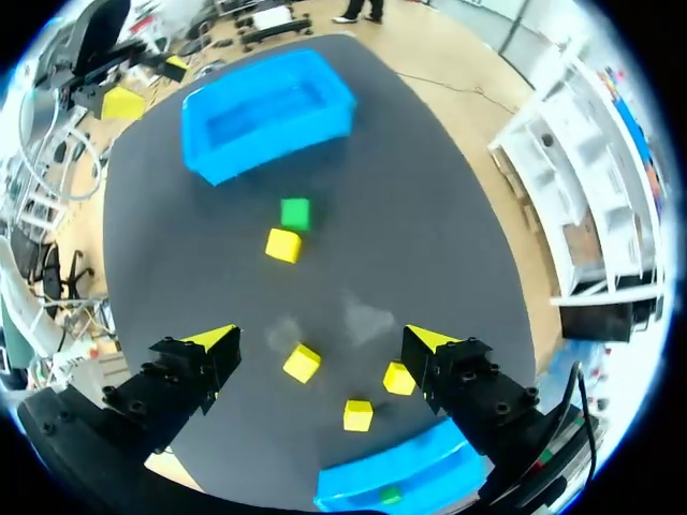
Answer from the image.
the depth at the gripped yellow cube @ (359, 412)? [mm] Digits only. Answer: 209
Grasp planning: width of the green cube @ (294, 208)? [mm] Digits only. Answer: 32
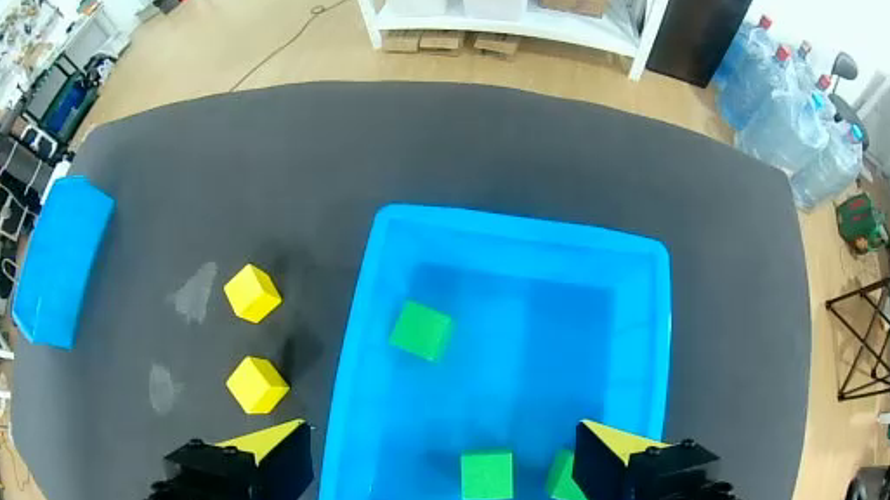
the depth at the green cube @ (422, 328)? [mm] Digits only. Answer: 221
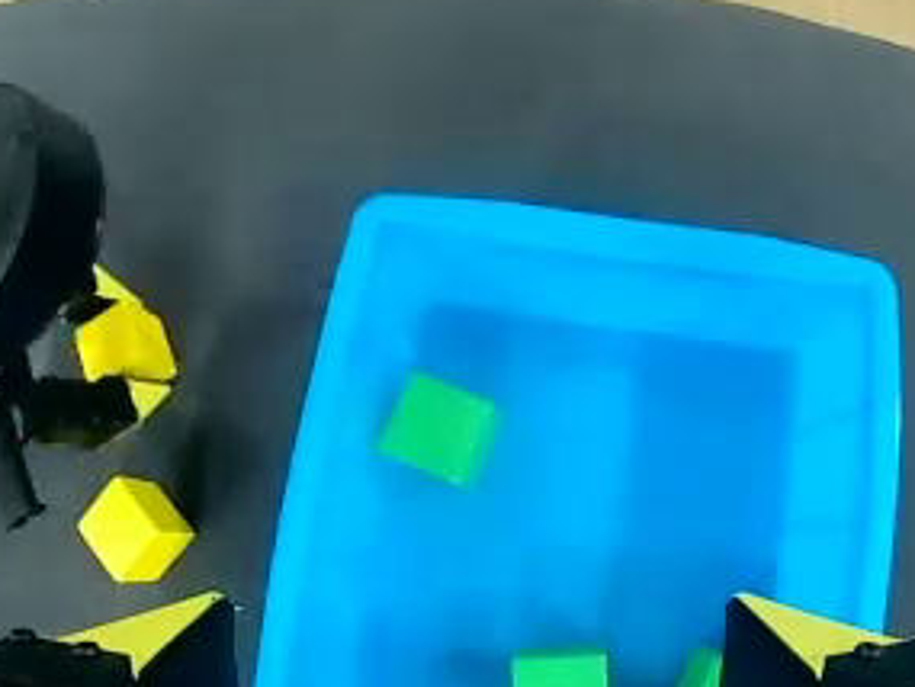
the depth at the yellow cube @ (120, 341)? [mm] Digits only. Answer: 245
